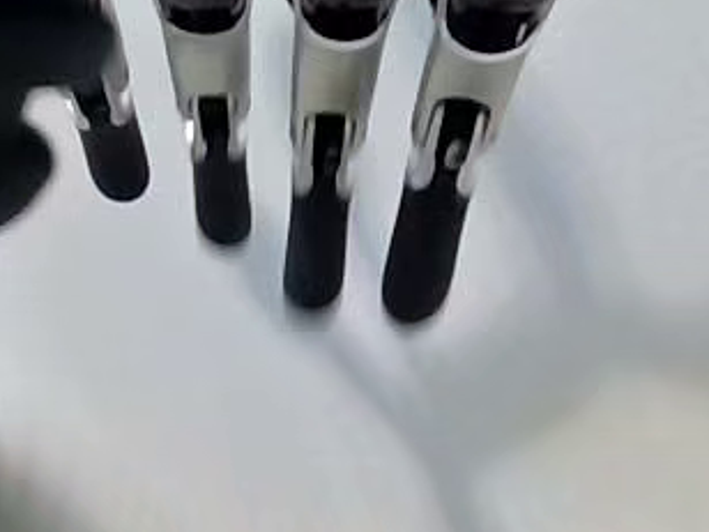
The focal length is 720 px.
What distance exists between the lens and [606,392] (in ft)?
0.920

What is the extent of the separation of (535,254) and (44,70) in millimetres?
240

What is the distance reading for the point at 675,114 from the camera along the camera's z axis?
0.880 ft

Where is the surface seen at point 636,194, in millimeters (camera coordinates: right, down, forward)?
(97, -24, 272)

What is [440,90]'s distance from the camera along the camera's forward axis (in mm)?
130

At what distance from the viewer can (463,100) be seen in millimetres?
131

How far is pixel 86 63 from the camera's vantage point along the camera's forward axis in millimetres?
66

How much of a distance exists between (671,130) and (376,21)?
17.3 centimetres

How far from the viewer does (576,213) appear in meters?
0.277

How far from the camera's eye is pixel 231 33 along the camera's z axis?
0.129 m

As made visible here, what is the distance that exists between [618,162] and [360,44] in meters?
0.167

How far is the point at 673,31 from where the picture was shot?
0.269 metres

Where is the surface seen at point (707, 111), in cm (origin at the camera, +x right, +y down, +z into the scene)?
(11.7, -5.1, 26.6)

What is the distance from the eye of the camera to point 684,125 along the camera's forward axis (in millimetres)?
268

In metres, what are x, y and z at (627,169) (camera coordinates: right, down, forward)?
(0.094, -0.033, 0.272)

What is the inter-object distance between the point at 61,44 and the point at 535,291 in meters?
0.243
